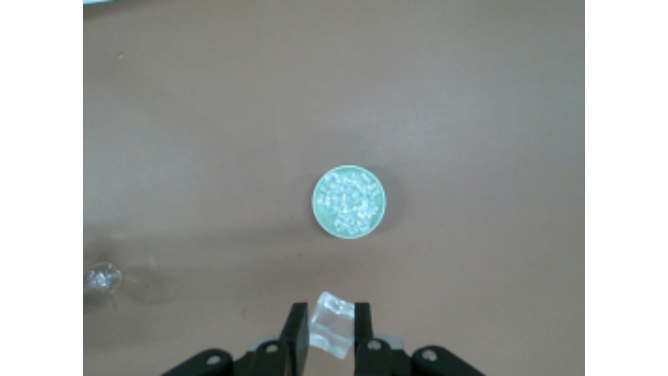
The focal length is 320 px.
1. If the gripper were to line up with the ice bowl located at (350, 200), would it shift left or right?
Relative to the gripper, the ice bowl located at (350, 200) is on the right.
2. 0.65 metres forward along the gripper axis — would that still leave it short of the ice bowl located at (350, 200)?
No
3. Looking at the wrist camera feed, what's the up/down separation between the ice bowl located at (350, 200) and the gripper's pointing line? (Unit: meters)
In the eye-in-hand camera, the up/down gap between the gripper's aim and the ice bowl located at (350, 200) is 0.010 metres up.
